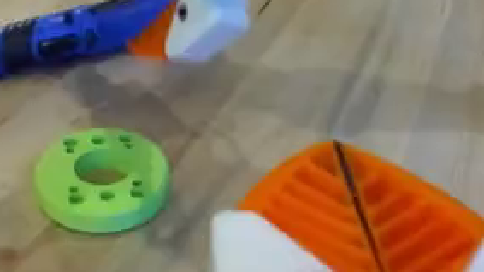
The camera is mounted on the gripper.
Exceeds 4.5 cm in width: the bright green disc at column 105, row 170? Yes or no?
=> Yes
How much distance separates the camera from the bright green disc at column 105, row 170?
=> 0.437 m
